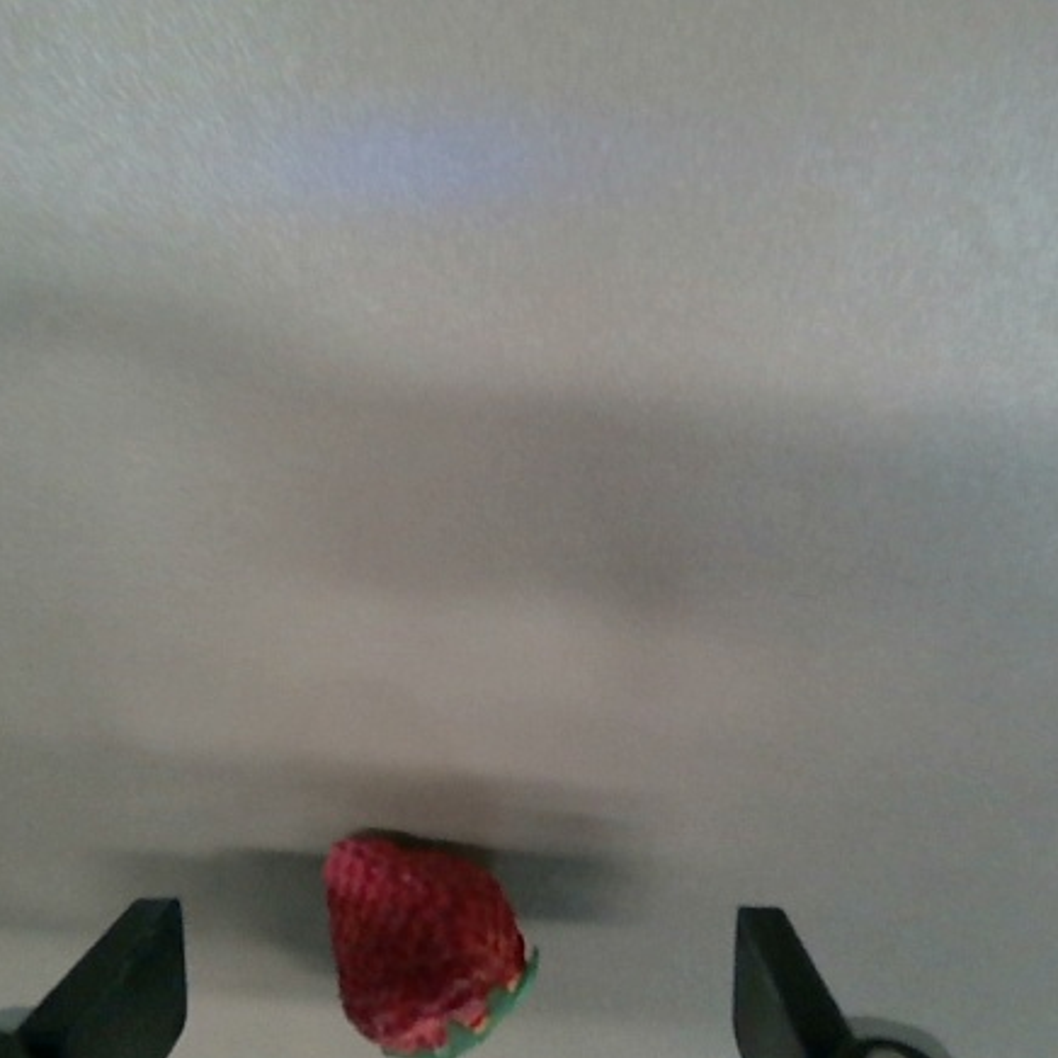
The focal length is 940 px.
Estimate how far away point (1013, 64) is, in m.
0.13
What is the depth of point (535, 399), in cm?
14.2
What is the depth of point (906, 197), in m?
0.14
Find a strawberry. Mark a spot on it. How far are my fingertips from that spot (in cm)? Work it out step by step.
Where the fingertips would meet: at (468, 925), depth ≈ 16.4 cm
Strawberry: at (435, 967), depth ≈ 14.6 cm
Ahead = object depth − fingertip depth = 14.6 − 16.4 = -1.8 cm
Right of the fingertips ≈ -0.4 cm
Down from the fingertips ≈ 0.0 cm
Total distance = √(ahead² + right² + down²) = √((-1.8)² + (-0.4)² + 0.0²) = 1.8 cm
